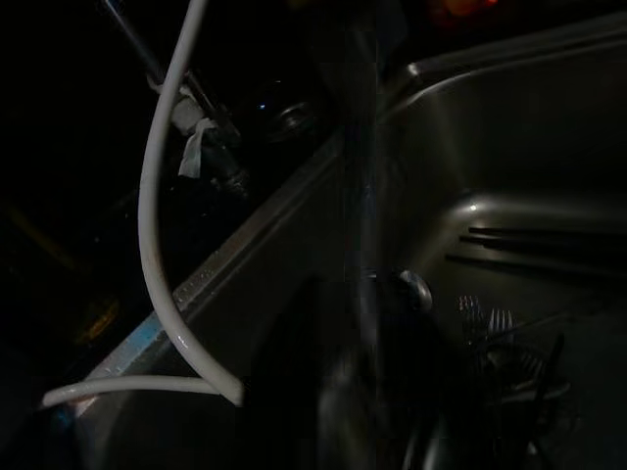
[request] How far away does the spot at (138,326) sit from the point where this was shot?
[reply] Approx. 0.328 meters
[request] How far away does the spot at (602,428) sit from the point where this was shot?
[reply] Approx. 0.313 meters
[request] How far away does the spot at (432,258) sit from the point where this was shot?
[reply] Approx. 0.504 meters
